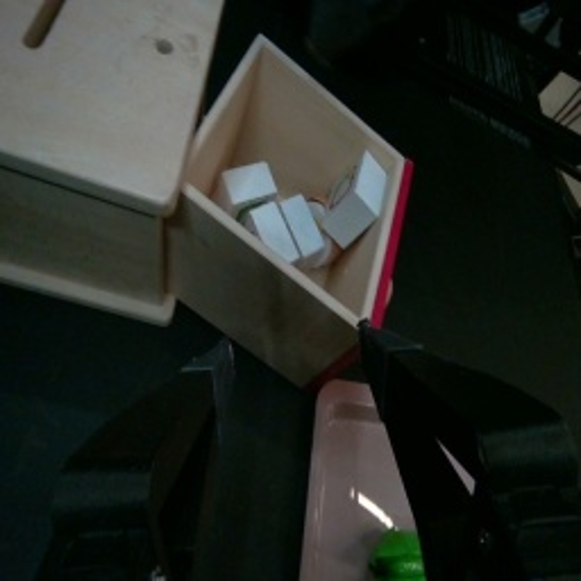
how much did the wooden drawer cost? can't tell from the photo
How far away does point (76, 171) sit from the point where this was shot? Answer in a sentence. From the lens, point (76, 171) is about 164 millimeters away.
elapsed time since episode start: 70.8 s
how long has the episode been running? 70.8 s
How far back from the lens is point (266, 339)? Answer in a sentence. The camera depth at point (266, 339) is 243 millimeters.
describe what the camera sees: A dim view past two black gripper fingers of an open wooden drawer holding white blocks, next to a wooden box and a pink tray with something green in it, all on a dark surface.
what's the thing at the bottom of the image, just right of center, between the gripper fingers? a pale pink tray
Quick one: depth of the point seen at (398, 552)? Answer in a sentence. Along the camera's viewing axis, the point seen at (398, 552) is 220 millimeters out.
Point (28, 62): less than 370 millimeters from camera? Yes
